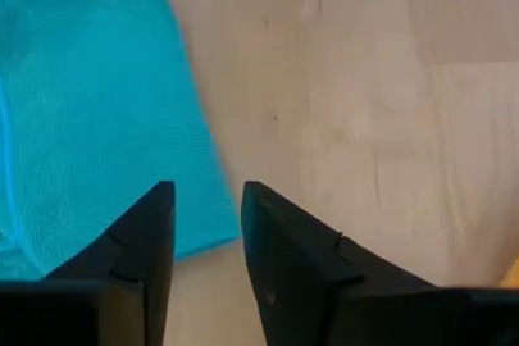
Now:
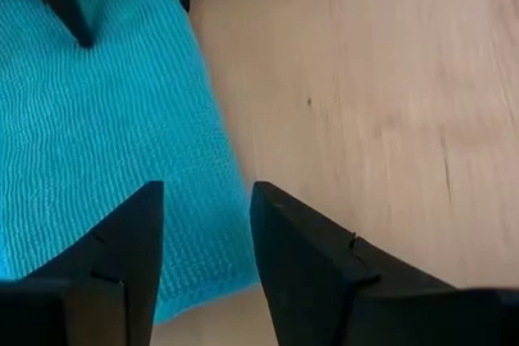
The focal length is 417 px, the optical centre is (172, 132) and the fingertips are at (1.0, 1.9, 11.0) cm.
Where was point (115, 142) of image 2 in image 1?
[120, 133]
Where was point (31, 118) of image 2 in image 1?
[42, 112]
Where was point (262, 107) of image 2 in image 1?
[238, 119]
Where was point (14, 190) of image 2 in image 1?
[28, 170]
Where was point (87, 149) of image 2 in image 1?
[94, 137]
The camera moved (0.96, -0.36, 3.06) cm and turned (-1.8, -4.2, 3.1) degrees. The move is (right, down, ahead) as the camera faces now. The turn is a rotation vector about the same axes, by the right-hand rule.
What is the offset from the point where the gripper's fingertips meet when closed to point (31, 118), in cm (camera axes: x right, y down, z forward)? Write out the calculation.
Match in image 1: (42, 112)
Lens distortion: small
Corrected for the turn = (42, 112) rotated by (1.8, 4.2, -3.1) degrees = (73, 105)
Shift in x = 73 - 31 = 42 px
Pixels from centre = 73 - 172 = -99 px
Depth = (focal length * move right - pixels from centre * move ahead) / shift = (417 * 0.96 - (-99) * 3.06) / 42 = (400.32 - (-302.94)) / 42 = 703.26 / 42 = 16.7 cm
Right of the camera = (x - centre x) * depth / focal length = (31 - 172) * 16.7 / 417 = -5.6 cm
Down from the camera = (y - centre y) * depth / focal length = (118 - 132) * 16.7 / 417 = -0.6 cm
Offset = (right, down, depth) - fingertips = (-5.6, -0.6, 16.7) - (1.0, 1.9, 11.0) = (-6.6, -2.5, 5.7) cm
Between the fingers? no
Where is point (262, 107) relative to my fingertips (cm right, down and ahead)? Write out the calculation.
Match in image 1: (238, 119)
Lens distortion: small
Corrected for the turn = (238, 119) rotated by (1.8, 4.2, -3.1) degrees = (269, 101)
Shift in x = 269 - 262 = 7 px, too small to triangulate
Estimated depth: about 14.5 cm
Right of the camera = (x - centre x) * depth / focal length = (262 - 172) * 14.5 / 417 = 3.1 cm
Down from the camera = (y - centre y) * depth / focal length = (107 - 132) * 14.5 / 417 = -0.9 cm
Offset = (right, down, depth) - fingertips = (3.1, -0.9, 14.5) - (1.0, 1.9, 11.0) = (2.1, -2.8, 3.5) cm
Between the fingers? no
